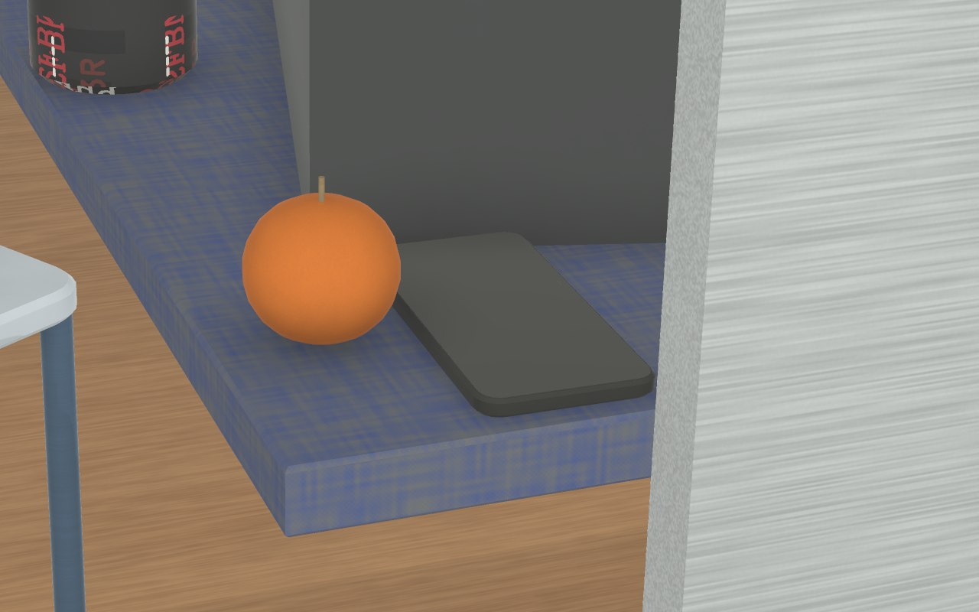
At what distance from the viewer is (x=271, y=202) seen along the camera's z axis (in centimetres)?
113.4

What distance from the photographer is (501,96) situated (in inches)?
41.92

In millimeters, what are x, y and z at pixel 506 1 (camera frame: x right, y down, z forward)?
(7, -130, 1047)

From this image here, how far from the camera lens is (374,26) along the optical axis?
3.427ft

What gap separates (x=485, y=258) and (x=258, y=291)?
0.13 metres

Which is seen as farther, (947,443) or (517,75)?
(517,75)

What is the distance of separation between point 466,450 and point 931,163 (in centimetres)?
41.9

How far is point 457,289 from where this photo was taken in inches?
40.56

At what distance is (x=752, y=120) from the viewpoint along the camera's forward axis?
0.51 metres

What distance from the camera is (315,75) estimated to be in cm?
105.0

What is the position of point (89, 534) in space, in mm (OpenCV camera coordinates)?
(-422, 240, 2592)

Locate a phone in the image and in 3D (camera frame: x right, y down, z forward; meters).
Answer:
[512,327], at (0.009, 0.009, 0.997)

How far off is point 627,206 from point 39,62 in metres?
0.35

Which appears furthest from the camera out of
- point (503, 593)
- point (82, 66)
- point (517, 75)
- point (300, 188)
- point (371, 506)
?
point (503, 593)

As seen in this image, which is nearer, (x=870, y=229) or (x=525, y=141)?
(x=870, y=229)

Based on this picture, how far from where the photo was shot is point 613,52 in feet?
3.49

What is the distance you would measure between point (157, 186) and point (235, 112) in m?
0.11

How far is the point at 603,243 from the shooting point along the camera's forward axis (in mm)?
1100
